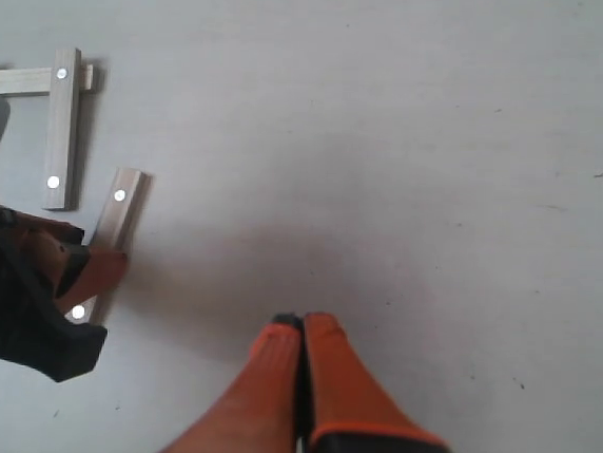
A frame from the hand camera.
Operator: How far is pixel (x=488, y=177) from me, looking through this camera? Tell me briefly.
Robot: Measured from the camera, pixel (x=488, y=177) is 11.4 inches away.
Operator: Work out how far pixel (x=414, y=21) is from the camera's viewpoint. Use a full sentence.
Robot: The distance from the camera to pixel (x=414, y=21) comes out to 12.6 inches.
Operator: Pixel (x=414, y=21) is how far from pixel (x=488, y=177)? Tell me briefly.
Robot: Straight-line distance, pixel (x=488, y=177) to pixel (x=414, y=21): 4.3 inches.
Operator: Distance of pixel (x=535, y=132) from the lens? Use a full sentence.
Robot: Relative to the camera, pixel (x=535, y=132) sits at a depth of 11.4 inches.
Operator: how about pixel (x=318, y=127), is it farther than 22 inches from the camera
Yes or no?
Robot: no
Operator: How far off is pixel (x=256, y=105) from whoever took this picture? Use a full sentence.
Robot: From the viewpoint of this photo, pixel (x=256, y=105) is 13.1 inches away.
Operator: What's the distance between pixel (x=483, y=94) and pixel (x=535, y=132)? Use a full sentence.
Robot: Measured in 3D, the distance from pixel (x=483, y=94) to pixel (x=535, y=132) is 1.4 inches.
